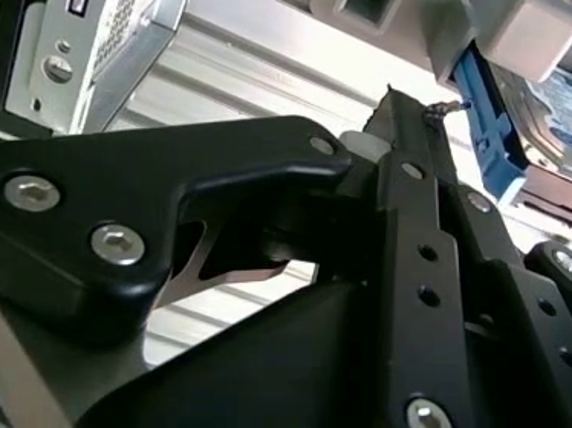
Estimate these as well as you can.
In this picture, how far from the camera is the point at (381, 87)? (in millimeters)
374 mm
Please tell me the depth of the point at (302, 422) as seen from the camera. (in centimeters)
6.8 cm
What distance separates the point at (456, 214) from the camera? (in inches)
4.6 in
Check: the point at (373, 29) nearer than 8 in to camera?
No
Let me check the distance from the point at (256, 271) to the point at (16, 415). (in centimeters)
4.5 cm
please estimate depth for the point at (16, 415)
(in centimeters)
7.7 cm
